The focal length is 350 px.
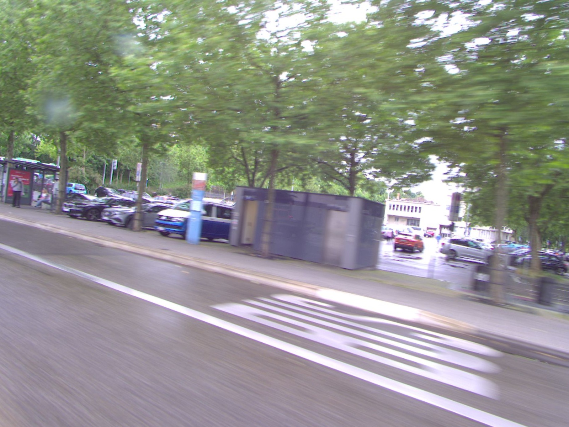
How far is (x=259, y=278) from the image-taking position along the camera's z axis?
848cm

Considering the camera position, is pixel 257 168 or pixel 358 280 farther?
pixel 257 168

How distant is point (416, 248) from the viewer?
29086 millimetres

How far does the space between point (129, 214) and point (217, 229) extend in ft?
15.9

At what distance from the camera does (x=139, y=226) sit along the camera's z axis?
17.6 meters

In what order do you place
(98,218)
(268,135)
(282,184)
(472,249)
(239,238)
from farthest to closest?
1. (282,184)
2. (472,249)
3. (98,218)
4. (239,238)
5. (268,135)

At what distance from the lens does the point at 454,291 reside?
1086 cm

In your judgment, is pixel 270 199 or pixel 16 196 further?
pixel 16 196

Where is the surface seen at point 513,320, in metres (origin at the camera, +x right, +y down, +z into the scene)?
(4.79, 2.14, 6.98)

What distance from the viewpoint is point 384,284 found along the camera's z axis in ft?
31.4

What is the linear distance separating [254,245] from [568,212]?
2495 centimetres

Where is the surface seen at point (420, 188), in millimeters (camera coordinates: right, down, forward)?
(4150, -726, 10498)

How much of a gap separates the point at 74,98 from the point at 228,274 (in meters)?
9.82

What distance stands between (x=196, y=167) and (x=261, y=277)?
5261cm

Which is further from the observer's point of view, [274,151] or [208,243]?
[208,243]

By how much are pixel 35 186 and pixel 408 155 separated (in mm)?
26256

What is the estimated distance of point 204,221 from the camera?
55.0 feet

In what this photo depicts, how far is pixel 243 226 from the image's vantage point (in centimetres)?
1607

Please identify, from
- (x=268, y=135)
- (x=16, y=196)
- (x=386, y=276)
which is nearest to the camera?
(x=268, y=135)

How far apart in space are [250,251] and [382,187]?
14719 millimetres

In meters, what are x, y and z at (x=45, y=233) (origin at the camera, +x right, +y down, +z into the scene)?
(-8.71, 0.71, 13.41)

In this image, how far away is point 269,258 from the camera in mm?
12616

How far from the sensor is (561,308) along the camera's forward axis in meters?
10.6
